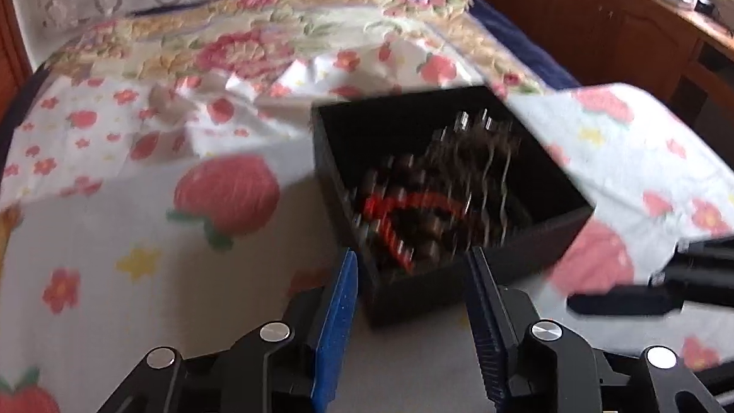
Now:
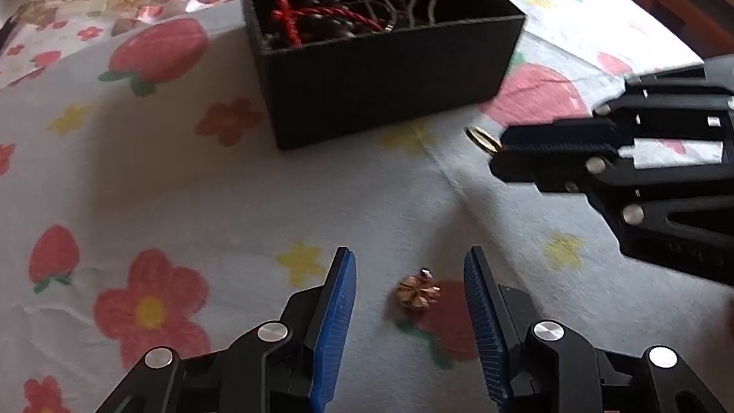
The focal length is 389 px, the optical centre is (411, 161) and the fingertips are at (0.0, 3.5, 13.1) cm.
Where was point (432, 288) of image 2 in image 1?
out of view
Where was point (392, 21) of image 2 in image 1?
[467, 191]
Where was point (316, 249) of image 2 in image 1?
out of view
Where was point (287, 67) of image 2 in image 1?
[395, 290]
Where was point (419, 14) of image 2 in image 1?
[492, 180]
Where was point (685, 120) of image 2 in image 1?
[725, 294]
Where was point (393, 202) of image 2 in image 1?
[473, 377]
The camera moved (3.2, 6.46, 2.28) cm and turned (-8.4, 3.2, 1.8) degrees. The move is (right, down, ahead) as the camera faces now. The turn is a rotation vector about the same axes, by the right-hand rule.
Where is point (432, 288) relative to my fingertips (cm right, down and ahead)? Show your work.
In image 1: out of view, so can't triangulate
Depth: about 14.0 cm
Right of the camera = (x - centre x) * depth / focal length = (432 - 411) * 14.0 / 389 = 0.8 cm
Down from the camera = (y - centre y) * depth / focal length = (288 - 161) * 14.0 / 389 = 4.6 cm
Offset = (right, down, depth) - fingertips = (0.8, 4.6, 14.0) - (0.0, 3.5, 13.1) = (0.8, 1.1, 0.9) cm
Would the fingertips close on that exact spot? maybe
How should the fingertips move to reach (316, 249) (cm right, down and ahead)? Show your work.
In image 1: out of view, so can't triangulate
Depth: about 14.7 cm
Right of the camera = (x - centre x) * depth / focal length = (316 - 411) * 14.7 / 389 = -3.6 cm
Down from the camera = (y - centre y) * depth / focal length = (249 - 161) * 14.7 / 389 = 3.3 cm
Offset = (right, down, depth) - fingertips = (-3.6, 3.3, 14.7) - (0.0, 3.5, 13.1) = (-3.6, -0.2, 1.6) cm
Would the fingertips close on that exact spot? no
